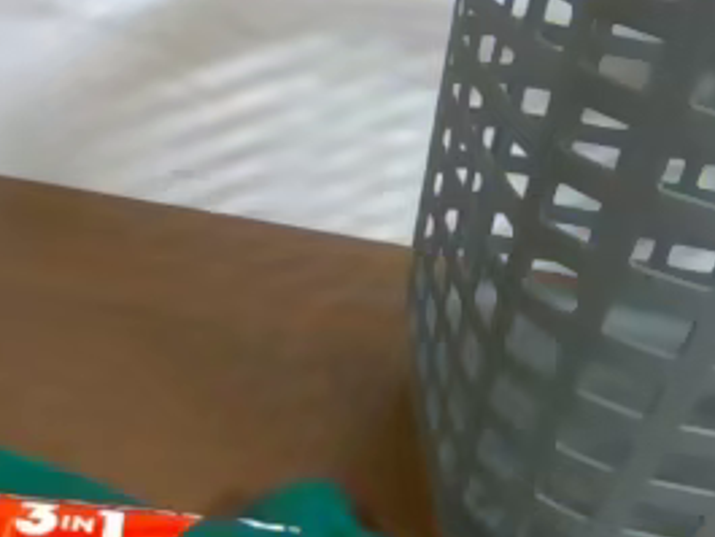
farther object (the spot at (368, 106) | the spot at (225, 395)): the spot at (368, 106)
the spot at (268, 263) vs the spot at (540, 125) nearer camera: the spot at (540, 125)
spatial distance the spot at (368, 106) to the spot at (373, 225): 9 centimetres
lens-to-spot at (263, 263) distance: 57 centimetres
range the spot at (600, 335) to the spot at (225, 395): 22 centimetres
